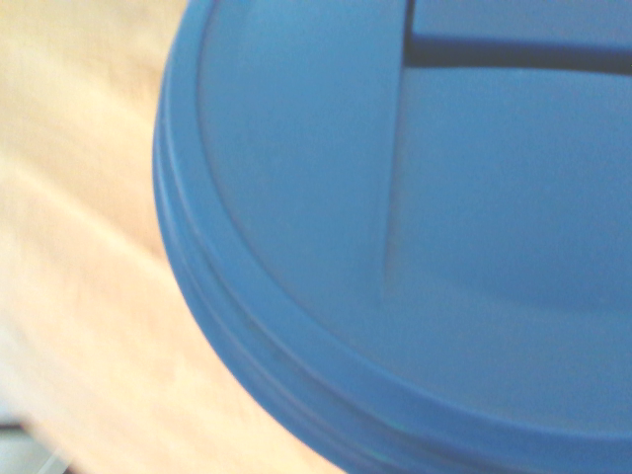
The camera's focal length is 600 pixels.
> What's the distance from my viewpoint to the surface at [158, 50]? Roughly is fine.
~24 in
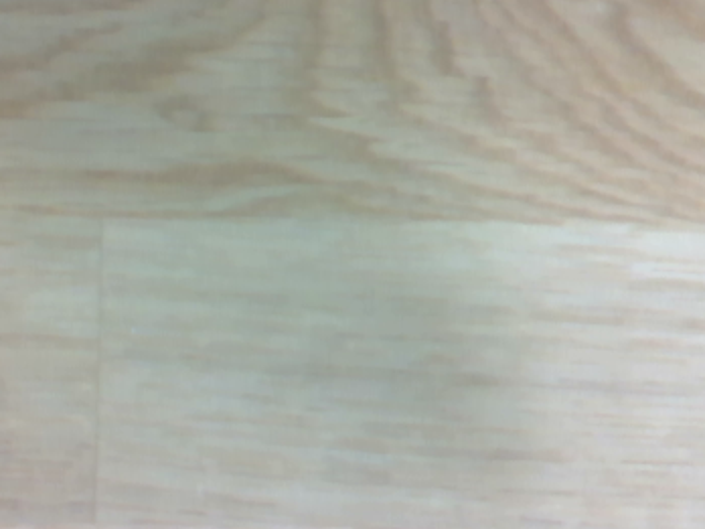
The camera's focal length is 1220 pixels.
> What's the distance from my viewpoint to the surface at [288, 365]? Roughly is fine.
~8 in
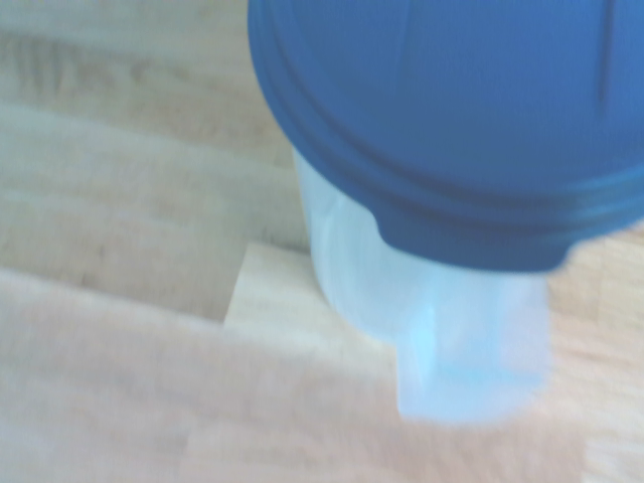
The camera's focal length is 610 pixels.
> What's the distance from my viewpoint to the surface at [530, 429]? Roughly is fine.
~13 in
